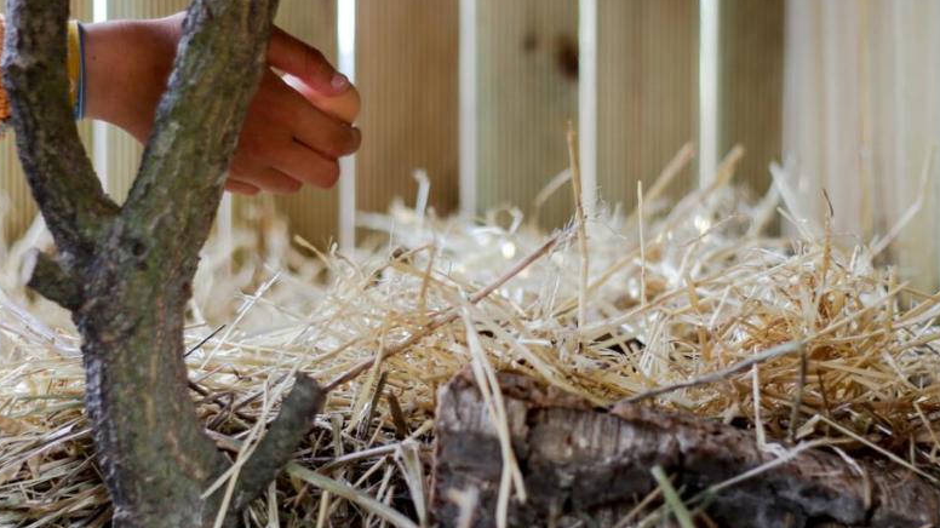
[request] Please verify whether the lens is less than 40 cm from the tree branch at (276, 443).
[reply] No
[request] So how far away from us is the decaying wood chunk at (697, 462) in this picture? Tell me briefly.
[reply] About 88.3 cm.
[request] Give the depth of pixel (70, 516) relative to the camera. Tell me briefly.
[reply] It's 97.9 cm away.
